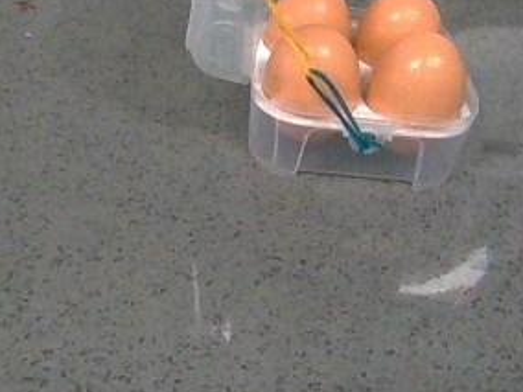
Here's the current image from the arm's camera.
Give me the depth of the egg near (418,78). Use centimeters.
~30.8 centimeters.
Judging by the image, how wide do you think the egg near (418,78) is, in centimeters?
~3.9 centimeters.
